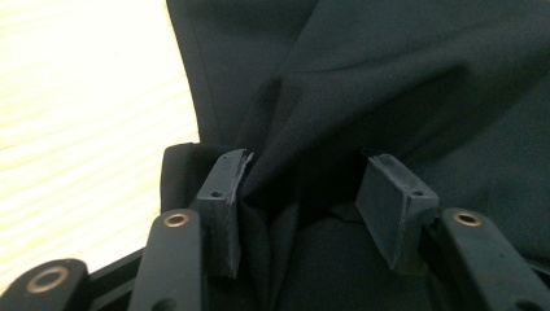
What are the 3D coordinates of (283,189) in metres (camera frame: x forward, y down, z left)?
(0.096, 0.012, -0.003)

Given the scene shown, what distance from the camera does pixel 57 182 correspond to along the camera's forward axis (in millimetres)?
126

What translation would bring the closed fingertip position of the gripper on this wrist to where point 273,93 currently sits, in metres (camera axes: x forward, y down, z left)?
(0.005, -0.034, 0.010)

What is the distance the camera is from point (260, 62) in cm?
15.5

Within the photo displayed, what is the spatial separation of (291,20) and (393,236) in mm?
140

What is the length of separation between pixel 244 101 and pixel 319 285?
8.7 cm

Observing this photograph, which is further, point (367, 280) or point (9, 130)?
point (9, 130)

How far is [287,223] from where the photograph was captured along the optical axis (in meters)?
0.093

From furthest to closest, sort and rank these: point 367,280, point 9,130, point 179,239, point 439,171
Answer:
point 9,130 → point 439,171 → point 367,280 → point 179,239

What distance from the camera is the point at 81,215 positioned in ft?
0.388

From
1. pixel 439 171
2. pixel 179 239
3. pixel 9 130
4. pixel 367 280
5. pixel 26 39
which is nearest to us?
pixel 179 239

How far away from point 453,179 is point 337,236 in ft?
0.170

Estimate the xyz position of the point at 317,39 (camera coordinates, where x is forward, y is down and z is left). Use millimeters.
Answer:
(141, -58, -21)

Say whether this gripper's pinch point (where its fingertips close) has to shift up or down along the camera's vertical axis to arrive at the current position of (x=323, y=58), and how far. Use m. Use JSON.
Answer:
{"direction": "up", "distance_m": 0.053}

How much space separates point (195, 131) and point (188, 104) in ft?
0.058

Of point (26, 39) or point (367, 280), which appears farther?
point (26, 39)

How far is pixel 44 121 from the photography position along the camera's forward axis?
142 mm

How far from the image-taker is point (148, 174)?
12.7cm

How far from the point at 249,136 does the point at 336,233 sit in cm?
5.0

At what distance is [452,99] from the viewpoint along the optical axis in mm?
114

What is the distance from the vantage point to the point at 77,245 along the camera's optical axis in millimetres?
112

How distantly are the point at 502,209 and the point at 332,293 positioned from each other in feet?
0.227

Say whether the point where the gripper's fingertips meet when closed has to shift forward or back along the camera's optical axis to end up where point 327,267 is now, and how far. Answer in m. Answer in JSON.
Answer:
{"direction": "back", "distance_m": 0.022}

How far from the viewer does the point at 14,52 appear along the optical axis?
0.544 feet

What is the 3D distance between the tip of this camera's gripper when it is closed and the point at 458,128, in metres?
0.068

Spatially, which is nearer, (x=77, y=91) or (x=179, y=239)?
(x=179, y=239)

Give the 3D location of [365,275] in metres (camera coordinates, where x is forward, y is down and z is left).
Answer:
(0.090, 0.038, -0.029)
